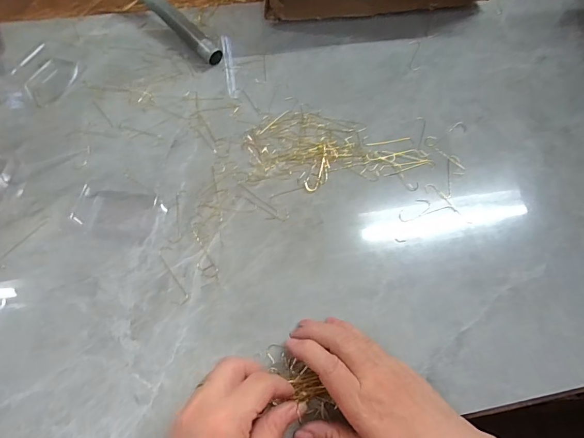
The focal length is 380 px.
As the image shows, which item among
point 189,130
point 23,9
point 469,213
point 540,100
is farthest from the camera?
point 23,9

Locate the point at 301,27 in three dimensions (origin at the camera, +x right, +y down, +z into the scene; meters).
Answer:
(0.014, -0.289, 0.577)

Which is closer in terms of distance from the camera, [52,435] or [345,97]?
[52,435]

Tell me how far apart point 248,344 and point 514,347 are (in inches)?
9.61

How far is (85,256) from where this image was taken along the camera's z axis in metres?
0.377

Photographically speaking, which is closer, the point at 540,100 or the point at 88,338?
the point at 88,338

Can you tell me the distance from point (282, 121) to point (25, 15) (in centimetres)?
45.8

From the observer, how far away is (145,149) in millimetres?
448

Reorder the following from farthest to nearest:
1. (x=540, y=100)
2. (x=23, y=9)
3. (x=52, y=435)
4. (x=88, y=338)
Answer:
(x=23, y=9) → (x=540, y=100) → (x=88, y=338) → (x=52, y=435)

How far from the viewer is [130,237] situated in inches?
15.24

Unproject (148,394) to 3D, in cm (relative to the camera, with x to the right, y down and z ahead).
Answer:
(-11.9, 14.6, 31.8)

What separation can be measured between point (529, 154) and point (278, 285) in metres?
0.359

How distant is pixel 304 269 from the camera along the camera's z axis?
14.88 inches

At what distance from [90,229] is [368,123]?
1.115ft

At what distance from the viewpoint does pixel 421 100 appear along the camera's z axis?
0.505 m

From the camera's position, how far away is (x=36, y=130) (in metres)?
0.455

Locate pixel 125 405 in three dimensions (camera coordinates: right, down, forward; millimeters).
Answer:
(-136, 152, 312)

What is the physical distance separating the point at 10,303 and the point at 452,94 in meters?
0.568

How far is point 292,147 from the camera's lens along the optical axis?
0.456 metres

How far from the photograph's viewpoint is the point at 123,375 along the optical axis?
32.4 centimetres

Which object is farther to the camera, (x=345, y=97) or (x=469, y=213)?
(x=345, y=97)

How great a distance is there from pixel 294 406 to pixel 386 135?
1.075 ft

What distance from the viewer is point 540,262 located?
0.400 m
